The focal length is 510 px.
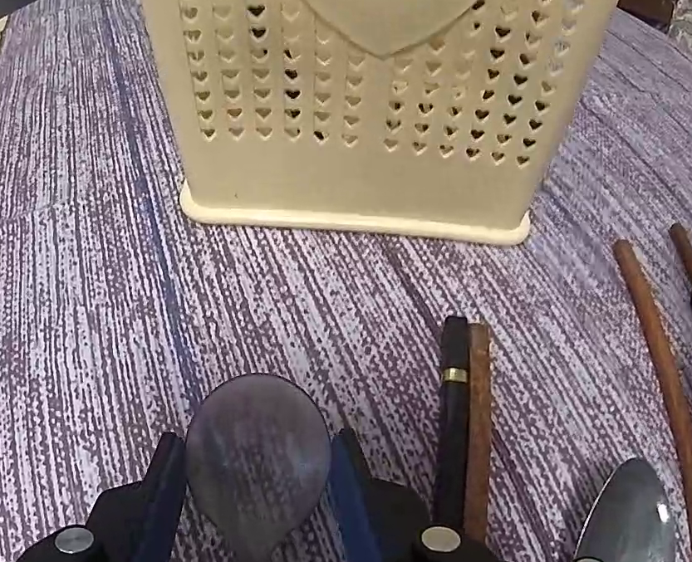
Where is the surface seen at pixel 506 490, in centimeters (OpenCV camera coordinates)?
(4.6, 5.6, 12.6)

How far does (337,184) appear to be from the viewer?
16.8cm

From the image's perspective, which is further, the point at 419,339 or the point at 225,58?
the point at 419,339

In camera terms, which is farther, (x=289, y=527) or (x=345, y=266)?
(x=345, y=266)

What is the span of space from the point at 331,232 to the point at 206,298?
51 millimetres

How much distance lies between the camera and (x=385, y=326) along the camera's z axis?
157 millimetres

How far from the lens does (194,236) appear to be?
6.86 inches

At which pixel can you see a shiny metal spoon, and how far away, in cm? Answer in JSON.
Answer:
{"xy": [630, 530], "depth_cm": 10.1}

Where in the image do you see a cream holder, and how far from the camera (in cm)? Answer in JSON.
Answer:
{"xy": [381, 31], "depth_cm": 12.2}

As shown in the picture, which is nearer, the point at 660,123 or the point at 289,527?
the point at 289,527

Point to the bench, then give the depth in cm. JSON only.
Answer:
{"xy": [91, 271], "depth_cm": 16.0}

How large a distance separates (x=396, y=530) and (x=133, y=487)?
5.1 centimetres

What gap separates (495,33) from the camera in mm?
122

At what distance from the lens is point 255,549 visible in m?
0.104

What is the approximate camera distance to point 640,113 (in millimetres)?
273

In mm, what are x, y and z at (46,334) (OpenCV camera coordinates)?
(-95, 16, 143)

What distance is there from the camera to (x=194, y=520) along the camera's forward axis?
114mm

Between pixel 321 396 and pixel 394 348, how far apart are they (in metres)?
0.028

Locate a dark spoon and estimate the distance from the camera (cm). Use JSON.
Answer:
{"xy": [258, 447], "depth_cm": 11.0}

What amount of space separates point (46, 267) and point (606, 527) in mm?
194

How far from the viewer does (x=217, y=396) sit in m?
0.115
